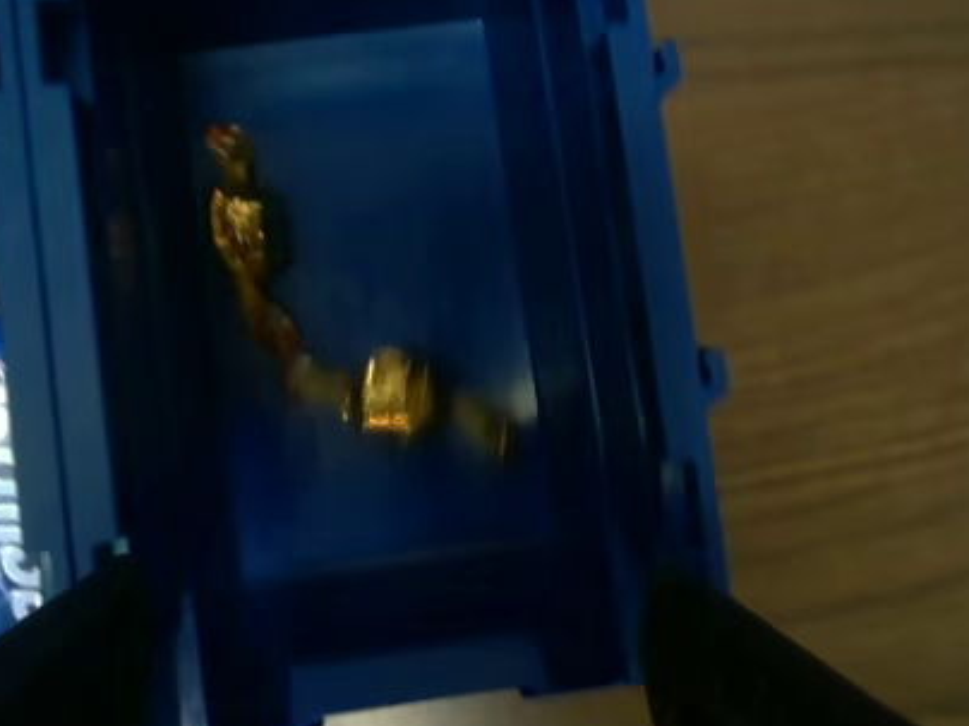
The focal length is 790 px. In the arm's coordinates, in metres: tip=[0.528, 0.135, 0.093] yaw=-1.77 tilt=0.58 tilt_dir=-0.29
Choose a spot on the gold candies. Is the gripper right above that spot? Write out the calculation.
Gold candies: pixel (394, 394)
Where the gripper would land: (382, 472)
Gap right in the image ≈ 0.002 m
Gap up in the image ≈ 0.020 m
Image right, in the arm's axes = (cos(yaw), sin(yaw)) = (cos(-1.77), sin(-1.77)) = (-0.198, -0.980)
Image up, in the arm's axes = (-sin(yaw), cos(yaw)) = (0.980, -0.198)
Move = gap right × image right + gap up × image up = 0.002 × (-0.198, -0.980) + 0.020 × (0.980, -0.198) = (0.019, -0.006) m
Target = tip + move = (0.528, 0.135) + (0.019, -0.006) = (0.547, 0.129) m
Length of the move = √(0.019² + (-0.006)²) = 0.01992 m
Lined up (within 0.02 m)? 0.01992 < 0.02, so yes
